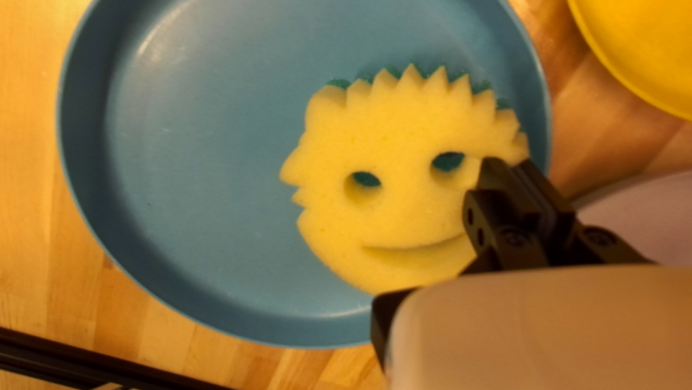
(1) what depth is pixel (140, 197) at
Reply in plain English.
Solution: Approximately 0.237 m.
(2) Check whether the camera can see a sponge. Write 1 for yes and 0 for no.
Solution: 1
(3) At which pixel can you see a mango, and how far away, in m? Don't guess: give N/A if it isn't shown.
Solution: N/A
